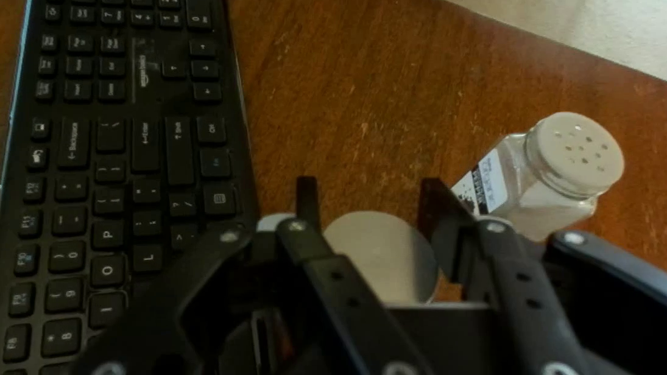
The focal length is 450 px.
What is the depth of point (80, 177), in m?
0.238
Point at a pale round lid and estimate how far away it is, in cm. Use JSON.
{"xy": [578, 147], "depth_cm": 20.0}
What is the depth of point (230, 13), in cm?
35.3
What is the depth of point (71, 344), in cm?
19.8
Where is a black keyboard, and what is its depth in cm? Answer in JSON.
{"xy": [127, 178], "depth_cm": 24.8}
